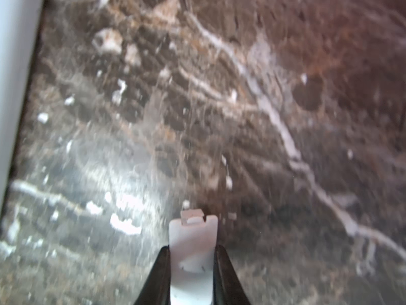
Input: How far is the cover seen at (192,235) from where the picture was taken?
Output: Approx. 92 mm.
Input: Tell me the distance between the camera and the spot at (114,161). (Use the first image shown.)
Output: Approx. 101 mm.
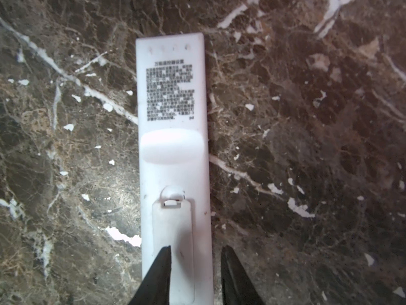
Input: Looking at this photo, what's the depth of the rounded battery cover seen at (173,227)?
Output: Approx. 107 mm.
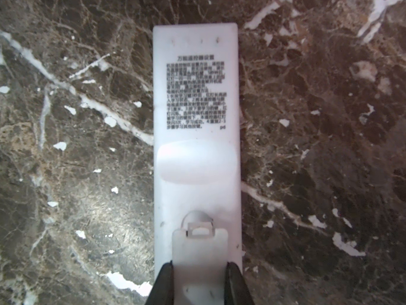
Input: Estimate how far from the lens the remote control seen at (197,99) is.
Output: Approx. 110 mm.
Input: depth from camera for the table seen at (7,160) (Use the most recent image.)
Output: Approx. 127 mm.
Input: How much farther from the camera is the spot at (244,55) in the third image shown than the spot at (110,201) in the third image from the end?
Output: 28 mm.
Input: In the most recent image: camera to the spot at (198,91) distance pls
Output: Approx. 111 mm.
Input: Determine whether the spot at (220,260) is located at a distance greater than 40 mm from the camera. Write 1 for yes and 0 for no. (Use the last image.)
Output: 1
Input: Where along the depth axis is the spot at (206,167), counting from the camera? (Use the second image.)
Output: Approx. 115 mm.
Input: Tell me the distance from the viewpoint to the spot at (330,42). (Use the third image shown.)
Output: Approx. 133 mm.
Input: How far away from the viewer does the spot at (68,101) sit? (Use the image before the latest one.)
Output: Approx. 136 mm.
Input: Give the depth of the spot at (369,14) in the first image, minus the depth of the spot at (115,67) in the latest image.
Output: -40 mm.
